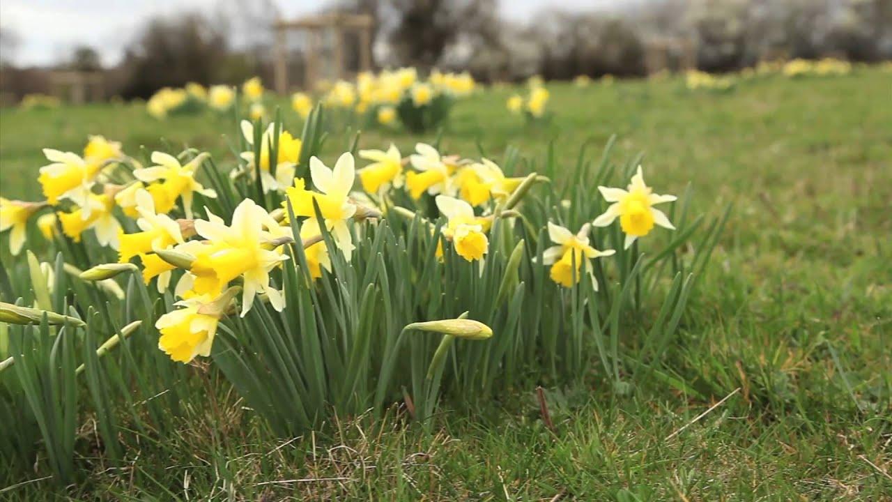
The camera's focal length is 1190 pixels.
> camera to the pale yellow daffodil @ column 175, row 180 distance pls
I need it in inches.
That's 37.1 in.
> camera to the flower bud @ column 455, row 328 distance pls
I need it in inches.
That's 33.8 in.
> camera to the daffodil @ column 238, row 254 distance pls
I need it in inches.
That's 32.9 in.
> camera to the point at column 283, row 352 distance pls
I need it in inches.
That's 34.6 in.
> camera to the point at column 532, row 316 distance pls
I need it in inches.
That's 37.7 in.
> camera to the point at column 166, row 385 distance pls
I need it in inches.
That's 35.7 in.
